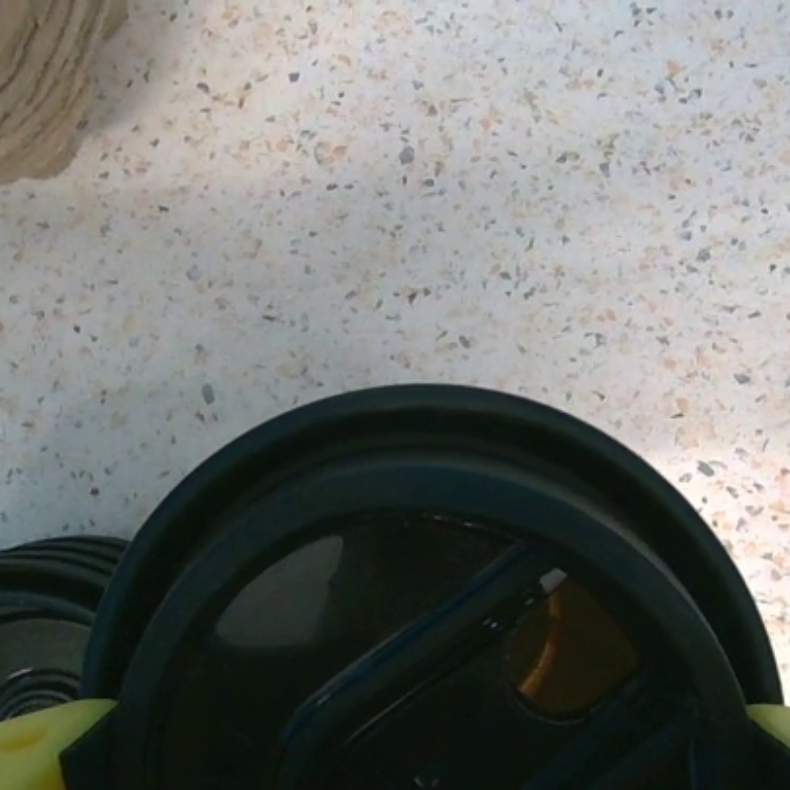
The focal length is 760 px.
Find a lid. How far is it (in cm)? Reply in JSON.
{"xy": [425, 682], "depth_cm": 9.0}
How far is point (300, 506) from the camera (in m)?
0.084
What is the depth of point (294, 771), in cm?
8.7
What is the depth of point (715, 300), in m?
0.205
